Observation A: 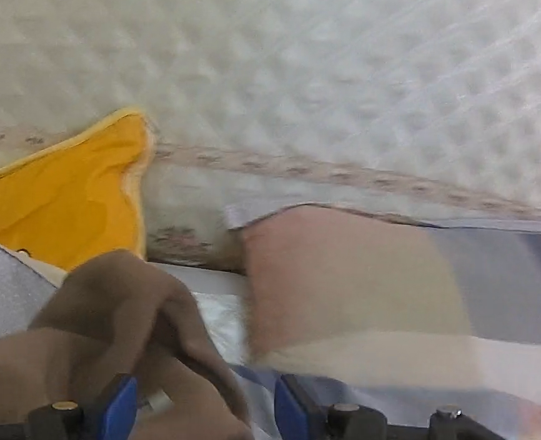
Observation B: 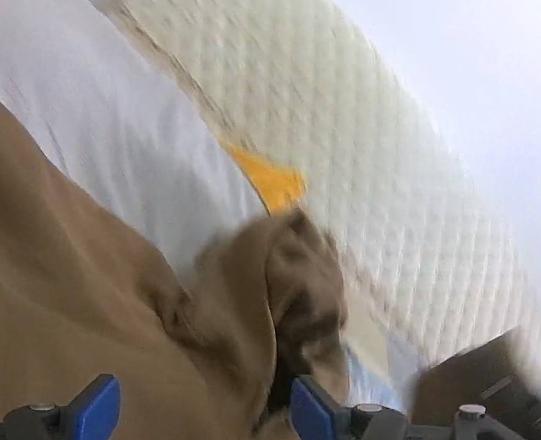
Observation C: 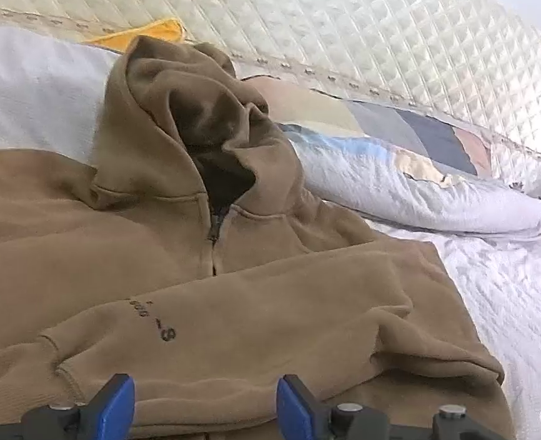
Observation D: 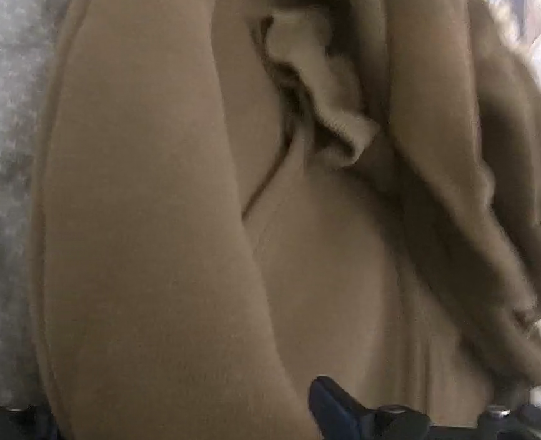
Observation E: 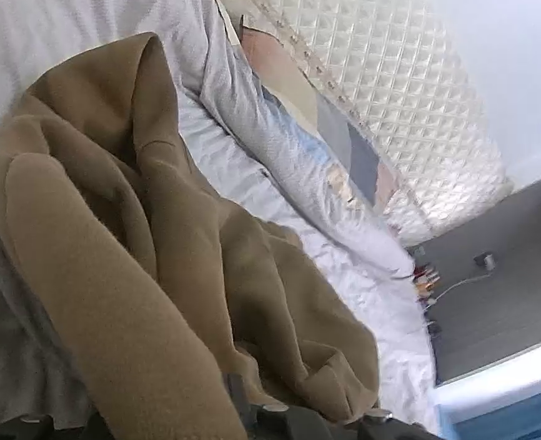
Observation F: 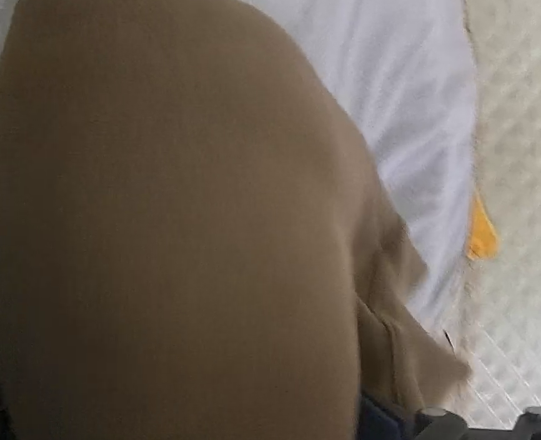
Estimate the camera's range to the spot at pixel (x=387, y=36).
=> ~45.0 centimetres
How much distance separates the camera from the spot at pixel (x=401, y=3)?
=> ~46.1 centimetres
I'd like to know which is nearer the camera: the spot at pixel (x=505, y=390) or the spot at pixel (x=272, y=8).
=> the spot at pixel (x=272, y=8)
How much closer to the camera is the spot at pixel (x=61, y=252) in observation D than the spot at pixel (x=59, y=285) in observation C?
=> 25.7 centimetres
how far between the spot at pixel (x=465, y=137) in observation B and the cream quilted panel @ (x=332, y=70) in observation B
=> ~39.7 centimetres
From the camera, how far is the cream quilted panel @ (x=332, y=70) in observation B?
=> ~100.2 centimetres
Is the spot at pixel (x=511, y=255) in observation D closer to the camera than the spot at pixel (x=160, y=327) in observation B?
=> yes
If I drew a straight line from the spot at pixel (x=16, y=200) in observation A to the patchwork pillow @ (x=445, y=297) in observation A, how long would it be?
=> ~48.0 centimetres
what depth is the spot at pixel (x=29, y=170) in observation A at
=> ~48.3 centimetres
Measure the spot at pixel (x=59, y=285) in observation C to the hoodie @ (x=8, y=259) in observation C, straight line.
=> ~5.3 centimetres
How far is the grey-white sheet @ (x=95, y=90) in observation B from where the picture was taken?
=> ~64.1 centimetres
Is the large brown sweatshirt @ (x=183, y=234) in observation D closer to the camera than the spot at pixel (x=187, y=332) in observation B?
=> yes
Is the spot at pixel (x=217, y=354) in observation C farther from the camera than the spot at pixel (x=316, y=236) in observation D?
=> yes
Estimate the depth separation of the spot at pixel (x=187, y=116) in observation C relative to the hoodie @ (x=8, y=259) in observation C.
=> ~19.5 centimetres
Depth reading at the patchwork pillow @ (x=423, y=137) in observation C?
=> ~105.0 centimetres
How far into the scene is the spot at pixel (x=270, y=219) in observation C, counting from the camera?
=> ~57.0 centimetres
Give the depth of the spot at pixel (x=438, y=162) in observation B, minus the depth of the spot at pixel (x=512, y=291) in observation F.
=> 18.1 centimetres
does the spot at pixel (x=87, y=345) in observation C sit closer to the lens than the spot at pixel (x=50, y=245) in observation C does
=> yes
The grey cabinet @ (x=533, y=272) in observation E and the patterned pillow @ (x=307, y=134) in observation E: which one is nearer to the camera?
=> the patterned pillow
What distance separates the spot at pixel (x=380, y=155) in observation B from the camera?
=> ~104.5 centimetres
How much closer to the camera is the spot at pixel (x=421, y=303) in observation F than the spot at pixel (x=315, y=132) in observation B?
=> 46.4 centimetres
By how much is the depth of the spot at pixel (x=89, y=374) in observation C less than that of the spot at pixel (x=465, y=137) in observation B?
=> 84.1 centimetres
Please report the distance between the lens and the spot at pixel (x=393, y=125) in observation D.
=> ~25.5 centimetres
